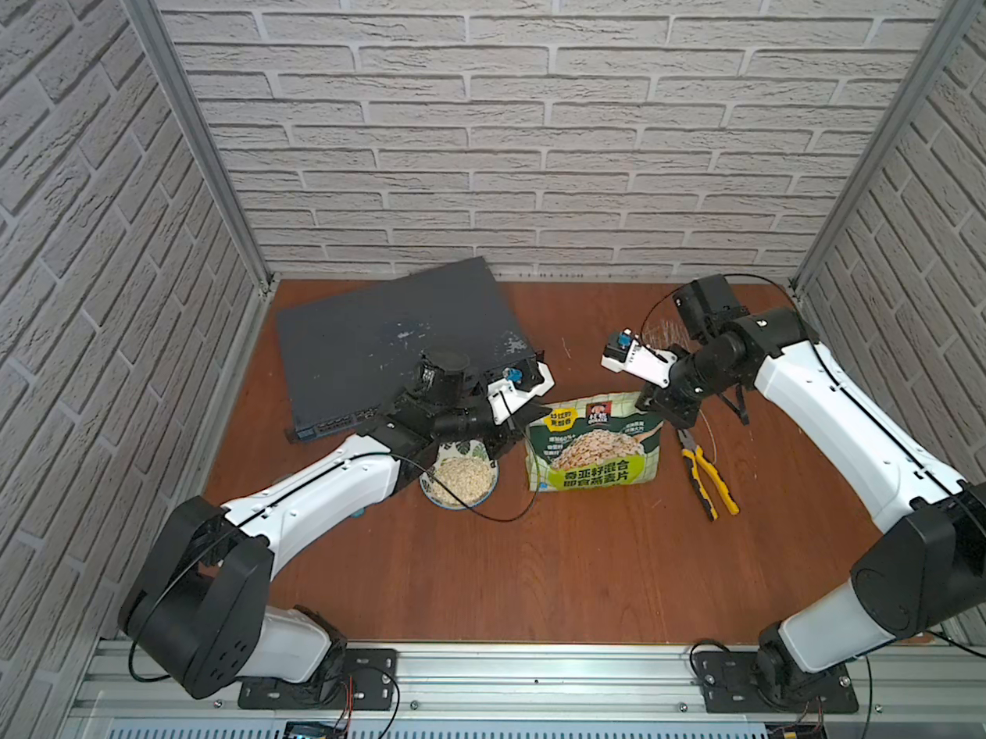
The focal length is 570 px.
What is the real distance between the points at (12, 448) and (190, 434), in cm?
38.2
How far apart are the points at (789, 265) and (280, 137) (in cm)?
107.1
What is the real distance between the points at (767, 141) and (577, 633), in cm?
87.9
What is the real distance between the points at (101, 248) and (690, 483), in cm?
94.1
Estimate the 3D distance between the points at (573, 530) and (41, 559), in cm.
69.6
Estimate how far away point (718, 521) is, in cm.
89.2
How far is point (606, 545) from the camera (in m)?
0.872
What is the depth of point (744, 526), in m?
0.895
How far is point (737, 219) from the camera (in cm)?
115.3
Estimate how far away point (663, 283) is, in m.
1.241
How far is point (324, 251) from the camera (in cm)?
122.0
